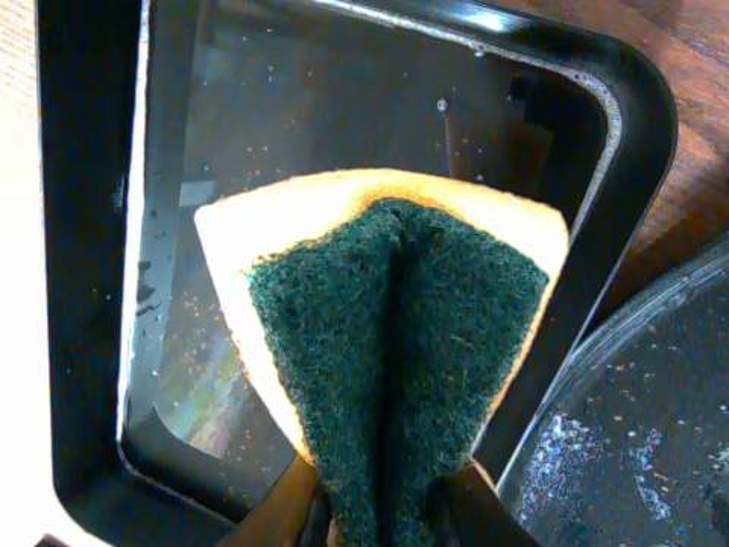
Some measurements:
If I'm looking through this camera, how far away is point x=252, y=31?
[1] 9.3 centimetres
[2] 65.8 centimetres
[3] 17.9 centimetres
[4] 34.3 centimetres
[3] 17.9 centimetres
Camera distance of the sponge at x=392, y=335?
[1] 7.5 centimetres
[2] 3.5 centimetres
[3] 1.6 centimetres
[1] 7.5 centimetres
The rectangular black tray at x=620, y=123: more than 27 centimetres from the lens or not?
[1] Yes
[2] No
[2] No
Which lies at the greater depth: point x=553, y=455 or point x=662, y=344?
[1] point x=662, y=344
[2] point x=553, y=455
[2] point x=553, y=455
